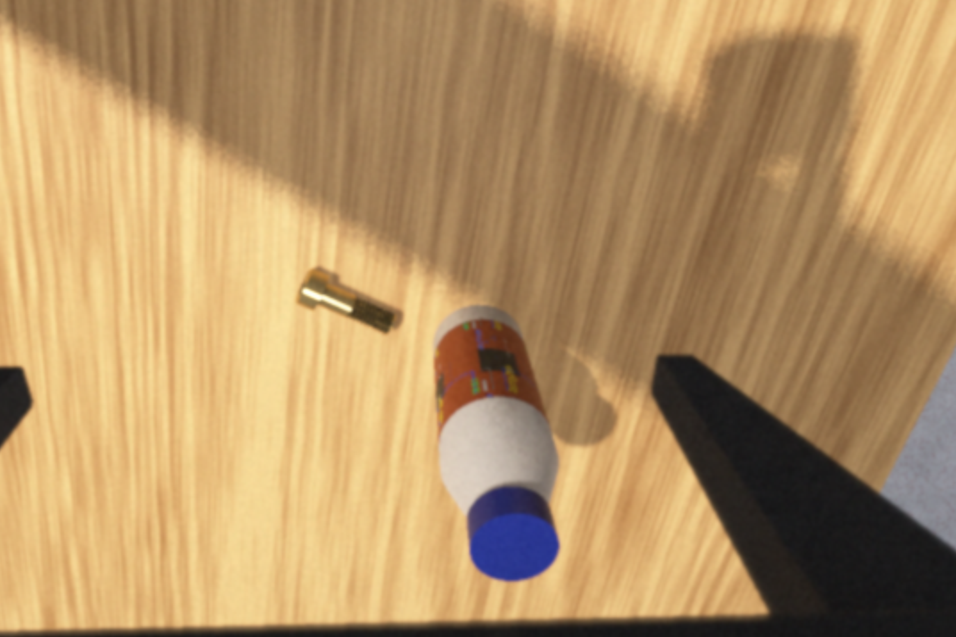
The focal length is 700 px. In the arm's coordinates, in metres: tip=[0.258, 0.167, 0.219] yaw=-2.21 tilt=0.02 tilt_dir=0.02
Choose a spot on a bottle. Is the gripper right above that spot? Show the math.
Bottle: pixel (494, 443)
Going straight down, the gripper lands at: (384, 110)
Gap right in the picture ≈ 0.041 m
Gap up in the picture ≈ -0.098 m
Picture right, in the arm's axes = (cos(yaw), sin(yaw)) = (cos(-2.21), sin(-2.21)) = (-0.597, -0.803)
Picture up, in the arm's axes = (-sin(yaw), cos(yaw)) = (0.803, -0.597)
Move = gap right × picture right + gap up × picture up = 0.041 × (-0.597, -0.803) + (-0.098) × (0.803, -0.597) = (-0.103, 0.026) m
New position = tip + move = (0.258, 0.167) + (-0.103, 0.026) = (0.155, 0.193) m
Distance to move = √((-0.103)² + 0.026²) = 0.106 m
Lined up (within 0.02 m)? 0.106 ≥ 0.02, so no
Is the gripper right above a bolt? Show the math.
Bolt: pixel (341, 302)
Going straight down, the gripper lands at: (384, 110)
Gap right in the picture ≈ -0.022 m
Gap up in the picture ≈ -0.085 m
Picture right, in the arm's axes = (cos(yaw), sin(yaw)) = (cos(-2.21), sin(-2.21)) = (-0.597, -0.803)
Picture up, in the arm's axes = (-sin(yaw), cos(yaw)) = (0.803, -0.597)
Move = gap right × picture right + gap up × picture up = -0.022 × (-0.597, -0.803) + (-0.085) × (0.803, -0.597) = (-0.055, 0.068) m
New position = tip + move = (0.258, 0.167) + (-0.055, 0.068) = (0.203, 0.235) m
Distance to move = √((-0.055)² + 0.068²) = 0.087 m
Lined up (within 0.02 m)? 0.087 ≥ 0.02, so no
